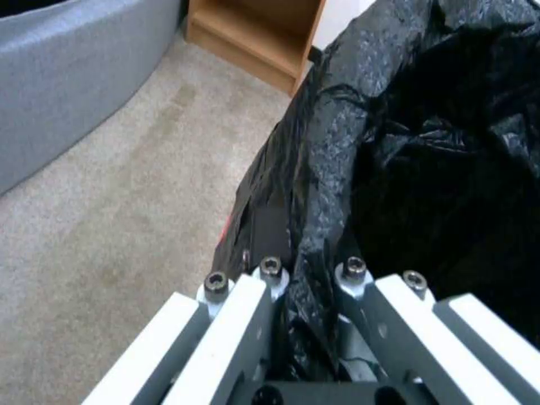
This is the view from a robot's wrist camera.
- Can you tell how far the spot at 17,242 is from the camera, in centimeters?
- The depth is 40.9 centimeters.
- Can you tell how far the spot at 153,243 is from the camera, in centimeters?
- The depth is 48.6 centimeters.
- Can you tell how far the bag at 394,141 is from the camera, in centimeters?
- The depth is 18.8 centimeters.
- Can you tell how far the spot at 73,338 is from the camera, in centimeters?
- The depth is 37.0 centimeters.
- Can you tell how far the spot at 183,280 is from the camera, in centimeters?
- The depth is 47.0 centimeters.
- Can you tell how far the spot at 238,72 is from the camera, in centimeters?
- The depth is 91.6 centimeters.
